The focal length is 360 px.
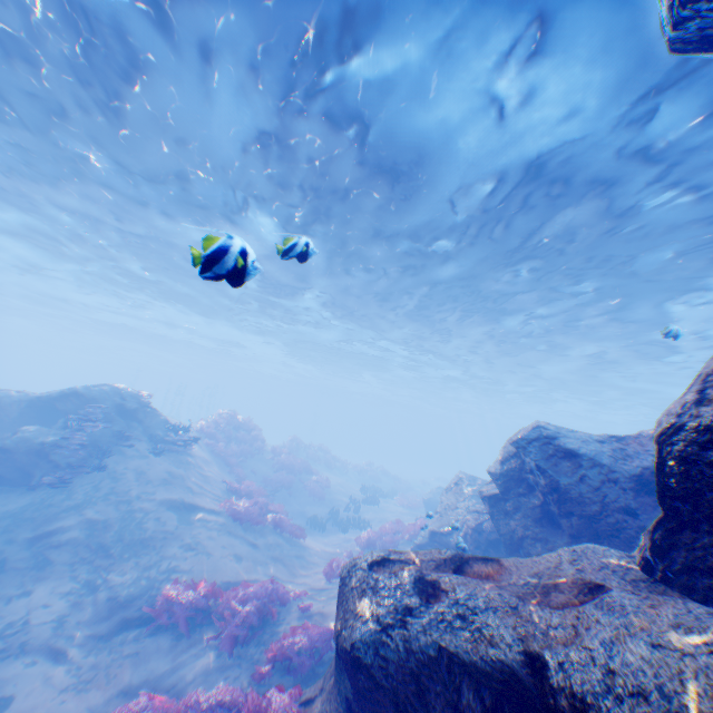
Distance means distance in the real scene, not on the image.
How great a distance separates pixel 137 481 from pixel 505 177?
15.6 metres

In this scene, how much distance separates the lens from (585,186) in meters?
10.9

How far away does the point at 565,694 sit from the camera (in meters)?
2.53

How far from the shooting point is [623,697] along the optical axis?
223 cm

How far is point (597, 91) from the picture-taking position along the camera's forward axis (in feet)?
26.6

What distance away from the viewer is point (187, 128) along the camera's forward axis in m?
11.2

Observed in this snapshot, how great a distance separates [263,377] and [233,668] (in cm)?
7116

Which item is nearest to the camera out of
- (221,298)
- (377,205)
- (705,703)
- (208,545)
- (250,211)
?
(705,703)

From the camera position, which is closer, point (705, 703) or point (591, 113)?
point (705, 703)

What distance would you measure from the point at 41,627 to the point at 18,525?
352 centimetres

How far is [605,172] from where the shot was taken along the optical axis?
10.2 m

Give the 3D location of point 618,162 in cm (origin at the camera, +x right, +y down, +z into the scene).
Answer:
(723, -536, 982)

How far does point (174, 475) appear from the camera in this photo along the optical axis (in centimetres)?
1340

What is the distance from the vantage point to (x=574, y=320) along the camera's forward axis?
20.7m

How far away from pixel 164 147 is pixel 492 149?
423 inches

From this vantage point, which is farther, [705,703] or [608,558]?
[608,558]

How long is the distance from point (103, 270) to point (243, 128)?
68.8ft

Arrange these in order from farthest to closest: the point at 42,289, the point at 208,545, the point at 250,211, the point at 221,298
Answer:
the point at 42,289
the point at 221,298
the point at 250,211
the point at 208,545

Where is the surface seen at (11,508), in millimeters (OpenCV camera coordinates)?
(-9936, 4382, 10273)

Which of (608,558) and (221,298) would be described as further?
(221,298)

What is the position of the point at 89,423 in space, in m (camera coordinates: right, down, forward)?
(-9.53, 2.41, 12.73)

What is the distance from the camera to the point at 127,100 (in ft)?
34.6

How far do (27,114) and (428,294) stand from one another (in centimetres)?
1792
